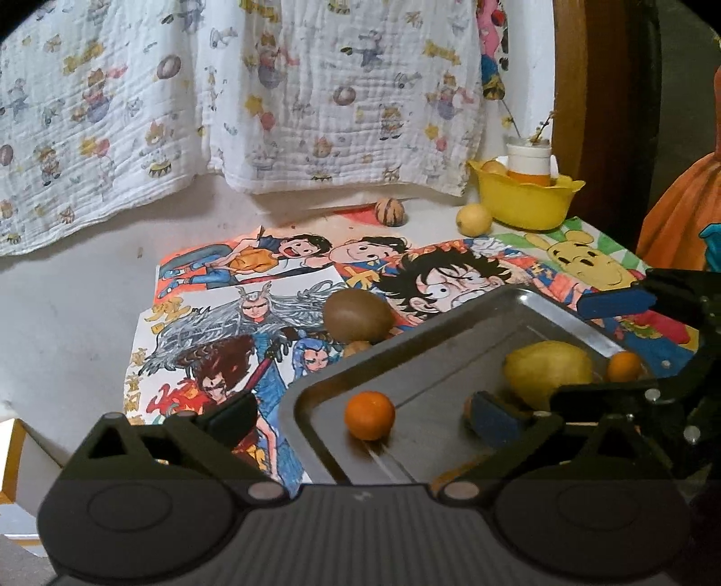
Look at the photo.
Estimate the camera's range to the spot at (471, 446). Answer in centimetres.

Maybe 21.1 cm.

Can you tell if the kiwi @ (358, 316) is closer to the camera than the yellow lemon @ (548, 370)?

no

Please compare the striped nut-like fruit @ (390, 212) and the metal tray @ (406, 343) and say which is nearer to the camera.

It's the metal tray.

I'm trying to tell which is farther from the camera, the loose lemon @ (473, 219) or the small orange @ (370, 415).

The loose lemon is the farther one.

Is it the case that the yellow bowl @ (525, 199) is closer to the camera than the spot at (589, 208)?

yes

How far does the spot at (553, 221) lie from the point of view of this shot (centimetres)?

Depth: 51.4 cm.

